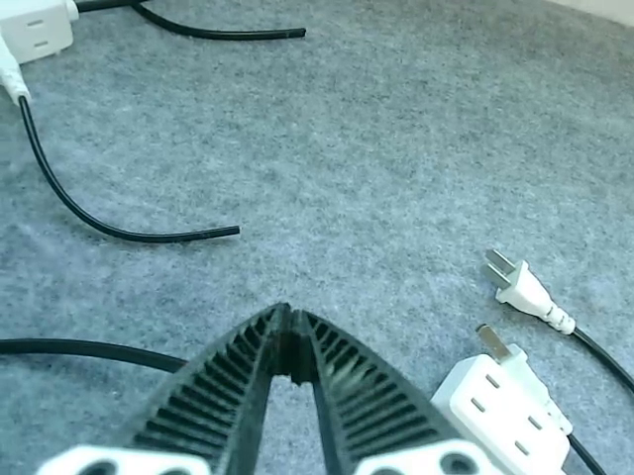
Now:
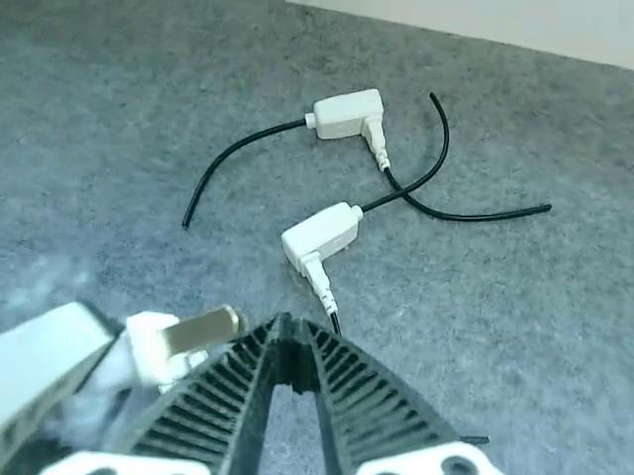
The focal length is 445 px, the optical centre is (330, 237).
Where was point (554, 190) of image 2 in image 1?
[303, 25]
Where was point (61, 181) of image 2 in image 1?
out of view
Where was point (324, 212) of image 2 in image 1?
out of view
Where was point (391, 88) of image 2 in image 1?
out of view
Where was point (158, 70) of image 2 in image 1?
out of view
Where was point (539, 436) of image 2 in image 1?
[301, 231]
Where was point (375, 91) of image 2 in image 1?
out of view
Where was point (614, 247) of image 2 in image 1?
[364, 72]
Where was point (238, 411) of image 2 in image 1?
on the gripper
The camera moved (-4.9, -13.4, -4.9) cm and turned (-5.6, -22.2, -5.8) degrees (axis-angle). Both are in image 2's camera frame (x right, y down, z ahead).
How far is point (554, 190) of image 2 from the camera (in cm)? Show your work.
Same point in image 1: (303, 25)
Lens distortion: small
With the camera's turn undone = (303, 25) rotated by (5.6, 22.2, 5.8) degrees = (512, -40)
Shift in y = -40 - 190 = -230 px
Pixels from centre = -40 - 237 = -277 px
Depth = (focal length * move down - pixels from centre * move ahead) / shift = (445 * (-13.4) - (-277) * (-4.9)) / (-230) = (-5963 - 1357.3) / (-230) = -7320.3 / (-230) = 31.8 cm
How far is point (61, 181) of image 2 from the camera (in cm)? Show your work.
Same point in image 1: out of view, so can't triangulate
Depth ≈ 33.9 cm
